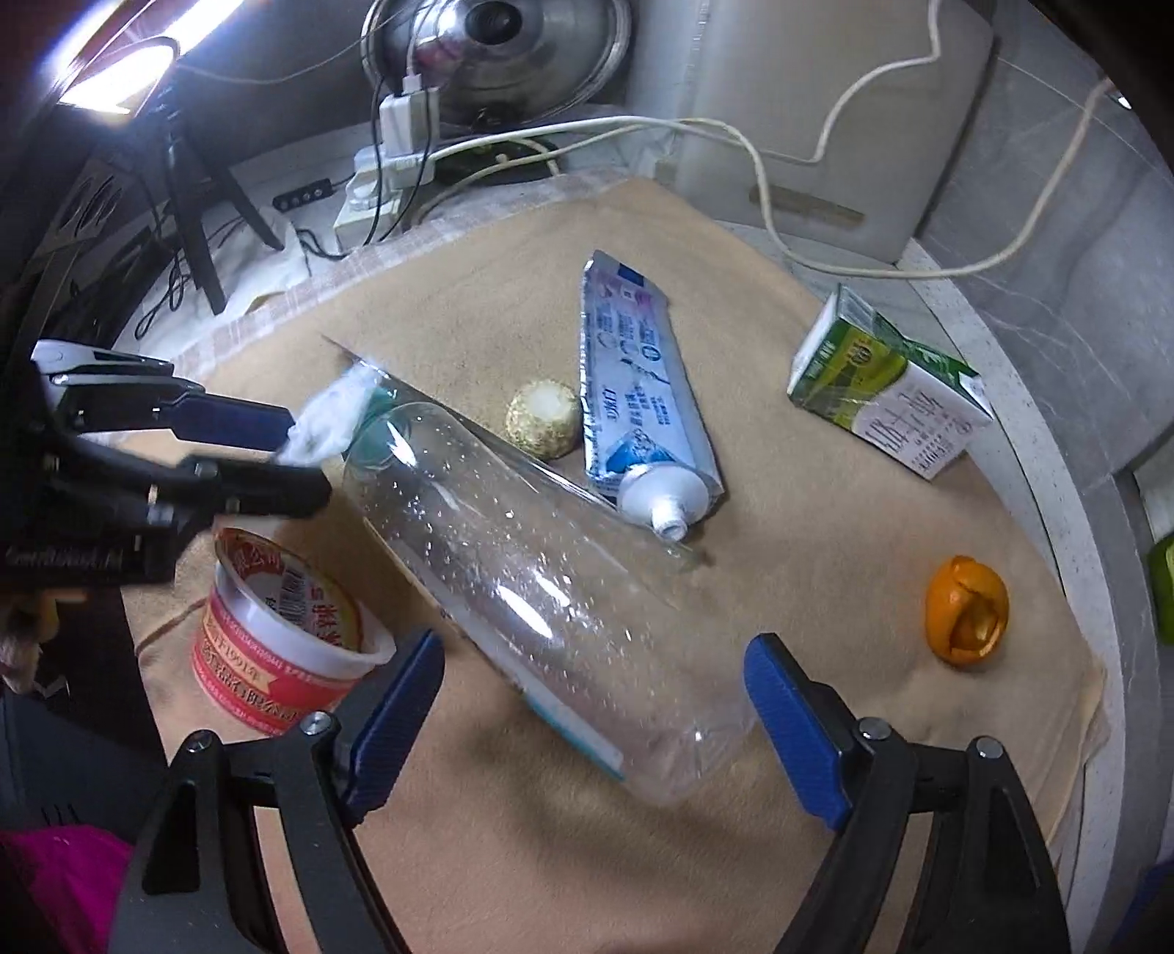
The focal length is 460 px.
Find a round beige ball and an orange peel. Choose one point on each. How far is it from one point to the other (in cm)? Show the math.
Round beige ball: at (544, 417), depth: about 19.0 cm
Orange peel: at (965, 613), depth: about 15.6 cm
Offset in the image plane: about 21.7 cm
Depth offset = 19.0 - 15.6 = 3.4 cm
Straight-line distance = sqrt(offset in the image plane^2 + depth offset^2) = sqrt(21.7^2 + 3.4^2) = 22.0 cm
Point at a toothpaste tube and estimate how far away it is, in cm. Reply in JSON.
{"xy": [639, 411], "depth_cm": 20.8}
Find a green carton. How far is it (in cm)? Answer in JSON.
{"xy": [892, 392], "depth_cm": 19.0}
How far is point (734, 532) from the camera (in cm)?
19.4
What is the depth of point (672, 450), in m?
0.20
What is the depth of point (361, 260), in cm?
26.2
